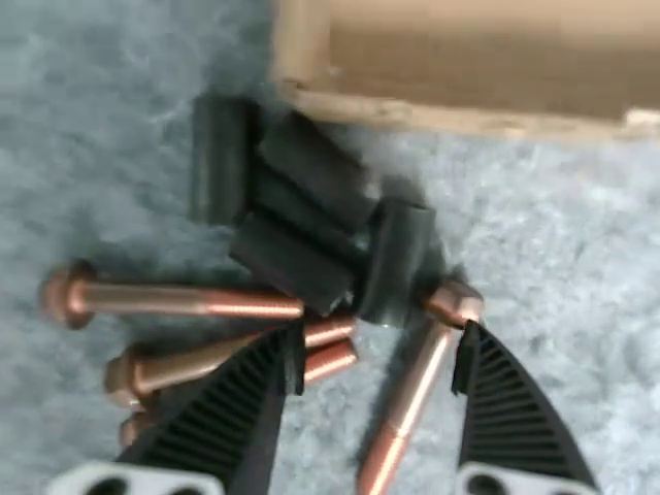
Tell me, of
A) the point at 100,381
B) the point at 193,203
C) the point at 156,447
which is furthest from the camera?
the point at 100,381

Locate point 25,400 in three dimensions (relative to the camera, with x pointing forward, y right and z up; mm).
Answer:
(153, -104, -50)

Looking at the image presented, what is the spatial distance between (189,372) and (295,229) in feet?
0.17

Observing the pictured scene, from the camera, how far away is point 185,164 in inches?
5.51

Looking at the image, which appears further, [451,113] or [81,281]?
[81,281]

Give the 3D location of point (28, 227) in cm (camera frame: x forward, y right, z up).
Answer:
(14.5, -9.7, 0.6)

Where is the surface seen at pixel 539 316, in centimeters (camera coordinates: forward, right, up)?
(14.0, 5.9, -2.0)

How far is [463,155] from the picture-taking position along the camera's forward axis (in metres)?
0.14

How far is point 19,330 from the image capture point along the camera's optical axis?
0.490ft

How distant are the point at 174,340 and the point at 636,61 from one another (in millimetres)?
158

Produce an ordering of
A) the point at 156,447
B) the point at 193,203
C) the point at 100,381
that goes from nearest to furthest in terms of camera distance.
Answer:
the point at 156,447 → the point at 193,203 → the point at 100,381

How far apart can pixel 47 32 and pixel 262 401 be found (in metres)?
0.13

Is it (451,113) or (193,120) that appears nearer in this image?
(451,113)

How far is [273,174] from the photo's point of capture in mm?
131

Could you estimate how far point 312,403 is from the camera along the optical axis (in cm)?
14.8

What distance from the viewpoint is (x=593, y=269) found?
0.14 meters

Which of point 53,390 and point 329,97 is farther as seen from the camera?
point 53,390

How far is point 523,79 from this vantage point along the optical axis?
0.13 meters

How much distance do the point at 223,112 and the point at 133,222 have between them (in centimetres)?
4.7

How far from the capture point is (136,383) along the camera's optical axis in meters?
0.14

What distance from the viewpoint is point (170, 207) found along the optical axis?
0.465 ft

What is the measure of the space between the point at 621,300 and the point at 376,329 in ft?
0.24
